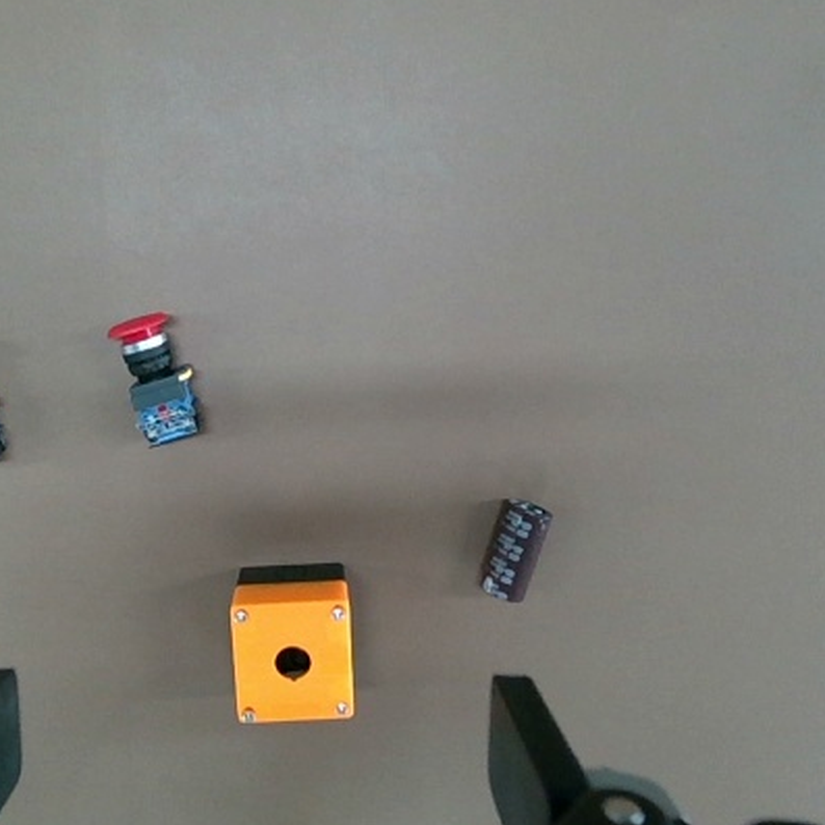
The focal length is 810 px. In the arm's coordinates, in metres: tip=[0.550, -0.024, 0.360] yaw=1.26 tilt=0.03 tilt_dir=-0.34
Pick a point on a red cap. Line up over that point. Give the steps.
Red cap: at (140, 327)
Where the gripper would land: (293, 411)
Gap right in the image ≈ -0.089 m
Gap up in the image ≈ 0.059 m
Image right, in the arm's axes = (cos(yaw), sin(yaw)) = (cos(1.26), sin(1.26)) = (0.306, 0.952)
Image up, in the arm's axes = (-sin(yaw), cos(yaw)) = (-0.952, 0.306)
Move = gap right × image right + gap up × image up = -0.089 × (0.306, 0.952) + 0.059 × (-0.952, 0.306) = (-0.083, -0.067) m
Goal = tip + move = (0.550, -0.024) + (-0.083, -0.067) = (0.467, -0.091) m
Distance to move = √((-0.083)² + (-0.067)²) = 0.107 m
Already lined up (within 0.02 m)? 0.107 ≥ 0.02, so no
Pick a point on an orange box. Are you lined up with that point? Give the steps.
Orange box: at (289, 607)
Where the gripper would land: (293, 411)
Gap right in the image ≈ -0.003 m
Gap up in the image ≈ -0.110 m
Image right, in the arm's axes = (cos(yaw), sin(yaw)) = (cos(1.26), sin(1.26)) = (0.306, 0.952)
Image up, in the arm's axes = (-sin(yaw), cos(yaw)) = (-0.952, 0.306)
Move = gap right × image right + gap up × image up = -0.003 × (0.306, 0.952) + (-0.110) × (-0.952, 0.306) = (0.104, -0.037) m
Goal = tip + move = (0.550, -0.024) + (0.104, -0.037) = (0.654, -0.061) m
Distance to move = √(0.104² + (-0.037)²) = 0.110 m
Lined up (within 0.02 m)? 0.110 ≥ 0.02, so no
